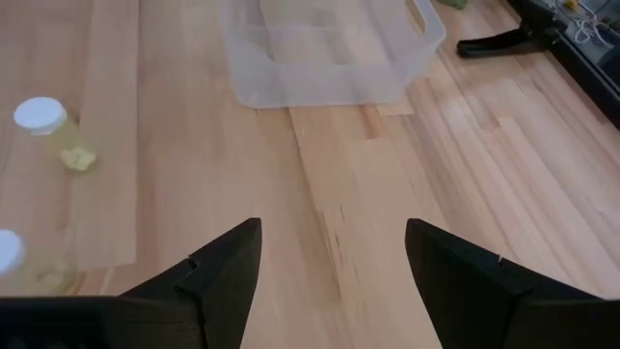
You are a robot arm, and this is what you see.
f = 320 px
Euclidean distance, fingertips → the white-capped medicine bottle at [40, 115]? 214 millimetres
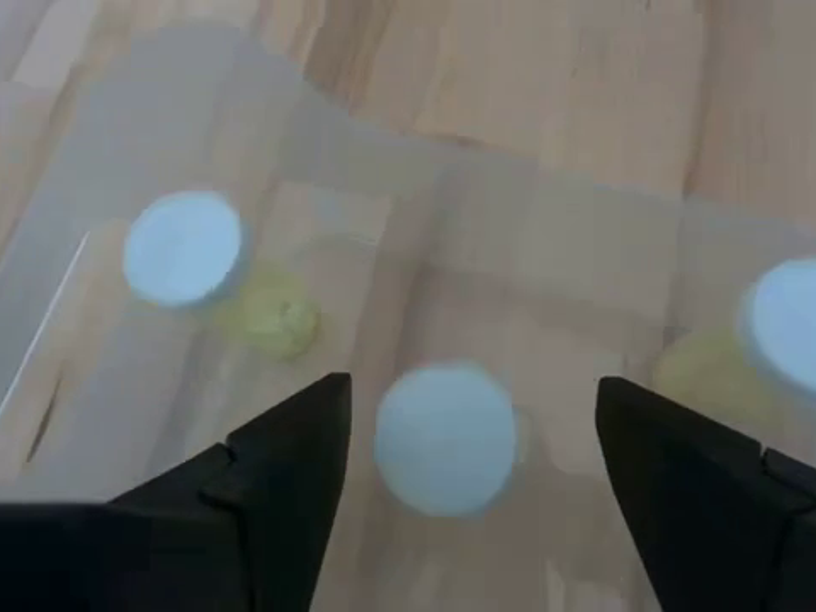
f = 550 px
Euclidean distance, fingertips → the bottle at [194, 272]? 63 millimetres
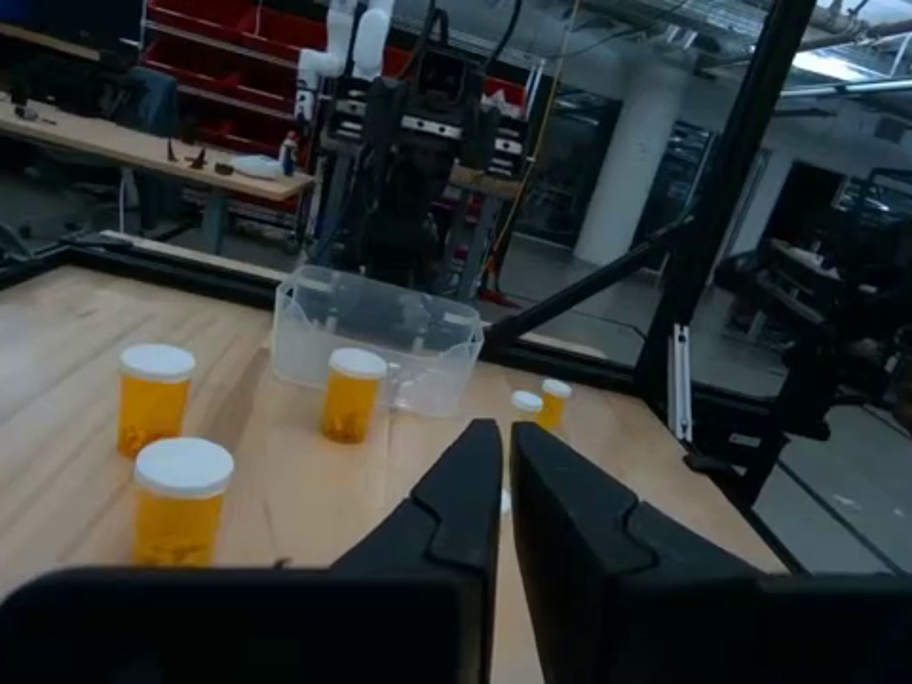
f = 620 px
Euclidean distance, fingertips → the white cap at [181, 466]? 233 millimetres
